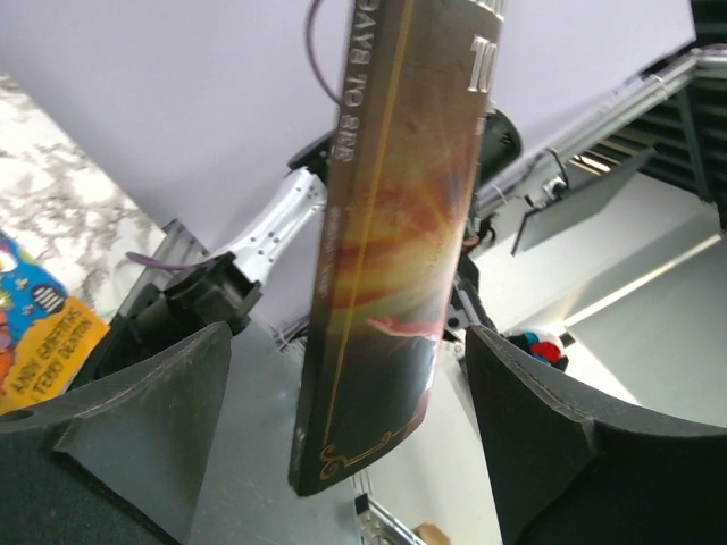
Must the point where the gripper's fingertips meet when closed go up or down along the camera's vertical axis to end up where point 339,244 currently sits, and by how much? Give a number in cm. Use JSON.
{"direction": "up", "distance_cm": 2.7}

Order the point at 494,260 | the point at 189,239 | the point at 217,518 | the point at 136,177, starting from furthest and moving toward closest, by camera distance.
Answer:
the point at 494,260 > the point at 189,239 > the point at 136,177 > the point at 217,518

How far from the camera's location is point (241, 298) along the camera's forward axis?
505mm

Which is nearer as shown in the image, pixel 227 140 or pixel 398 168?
pixel 398 168

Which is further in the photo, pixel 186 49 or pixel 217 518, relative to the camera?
pixel 186 49

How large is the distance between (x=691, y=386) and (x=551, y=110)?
2.443 metres

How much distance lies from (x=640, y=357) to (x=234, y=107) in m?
2.862

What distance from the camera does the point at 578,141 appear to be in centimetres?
79.9

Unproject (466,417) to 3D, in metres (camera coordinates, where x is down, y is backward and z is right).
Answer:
(0.865, -2.763, 0.615)

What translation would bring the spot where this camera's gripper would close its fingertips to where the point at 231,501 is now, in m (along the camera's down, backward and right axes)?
(0.238, -0.359, -0.150)

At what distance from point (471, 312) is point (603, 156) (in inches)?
126.50

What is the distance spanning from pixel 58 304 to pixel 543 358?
8.944 feet

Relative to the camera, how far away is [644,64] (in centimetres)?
76.9

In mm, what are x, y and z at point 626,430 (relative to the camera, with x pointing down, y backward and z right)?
(21, -61, 36)

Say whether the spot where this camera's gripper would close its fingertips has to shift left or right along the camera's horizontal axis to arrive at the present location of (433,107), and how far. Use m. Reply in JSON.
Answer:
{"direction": "right", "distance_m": 0.023}

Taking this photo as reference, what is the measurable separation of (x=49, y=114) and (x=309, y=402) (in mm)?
754

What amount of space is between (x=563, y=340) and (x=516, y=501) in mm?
3219

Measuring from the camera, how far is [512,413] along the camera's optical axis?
4.03 inches

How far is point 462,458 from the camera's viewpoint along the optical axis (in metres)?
2.645

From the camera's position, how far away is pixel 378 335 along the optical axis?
136mm

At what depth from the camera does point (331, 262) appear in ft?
0.380

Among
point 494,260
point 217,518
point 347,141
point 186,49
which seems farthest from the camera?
point 494,260

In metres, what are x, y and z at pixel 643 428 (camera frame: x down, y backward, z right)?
(0.022, -0.064, 0.040)

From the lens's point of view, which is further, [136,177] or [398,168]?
[136,177]

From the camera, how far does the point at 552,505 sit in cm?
8.1

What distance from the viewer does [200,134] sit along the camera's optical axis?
0.719 meters

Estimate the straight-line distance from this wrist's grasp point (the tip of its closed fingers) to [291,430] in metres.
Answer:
0.637
